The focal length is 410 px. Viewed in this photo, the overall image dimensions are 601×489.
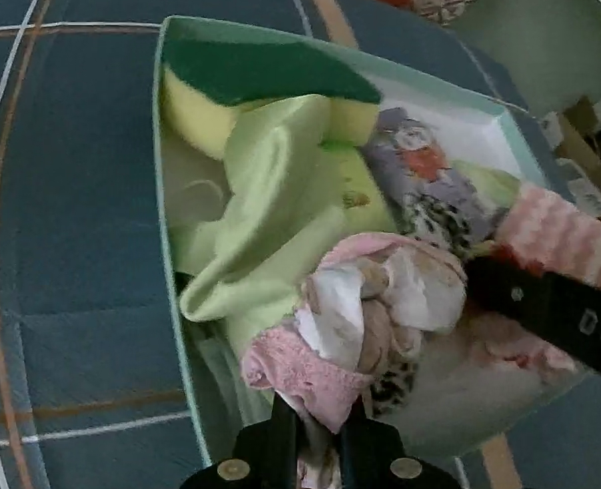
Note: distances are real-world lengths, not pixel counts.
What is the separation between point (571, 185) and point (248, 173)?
710 mm

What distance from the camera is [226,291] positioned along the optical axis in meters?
0.12

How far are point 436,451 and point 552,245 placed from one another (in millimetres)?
138

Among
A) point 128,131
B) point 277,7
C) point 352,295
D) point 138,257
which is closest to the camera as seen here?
point 352,295

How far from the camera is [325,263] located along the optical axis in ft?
0.39

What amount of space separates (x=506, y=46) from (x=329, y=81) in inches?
45.13

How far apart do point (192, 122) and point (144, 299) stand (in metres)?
0.07

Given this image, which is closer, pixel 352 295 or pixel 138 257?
pixel 352 295

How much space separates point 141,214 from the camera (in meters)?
0.17

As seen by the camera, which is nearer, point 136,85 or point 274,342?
point 274,342

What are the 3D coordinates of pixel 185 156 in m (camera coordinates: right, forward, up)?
(-0.048, 0.166, 0.038)

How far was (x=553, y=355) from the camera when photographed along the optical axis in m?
0.23

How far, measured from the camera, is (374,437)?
0.277 feet

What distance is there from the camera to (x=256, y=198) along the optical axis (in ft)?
0.44

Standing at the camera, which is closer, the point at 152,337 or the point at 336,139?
the point at 152,337

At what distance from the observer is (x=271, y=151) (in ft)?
0.46

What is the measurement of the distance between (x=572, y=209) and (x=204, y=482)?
0.25 metres

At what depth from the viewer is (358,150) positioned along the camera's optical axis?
0.21 meters

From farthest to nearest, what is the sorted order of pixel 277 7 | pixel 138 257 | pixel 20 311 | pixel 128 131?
1. pixel 277 7
2. pixel 128 131
3. pixel 138 257
4. pixel 20 311

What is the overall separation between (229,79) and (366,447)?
139 millimetres

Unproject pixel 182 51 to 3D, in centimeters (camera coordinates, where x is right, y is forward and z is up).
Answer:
(-5.3, 16.7, 8.9)

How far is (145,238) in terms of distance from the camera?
0.16 meters

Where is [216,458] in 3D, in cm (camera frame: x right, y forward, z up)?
(-2.6, 11.0, -6.4)
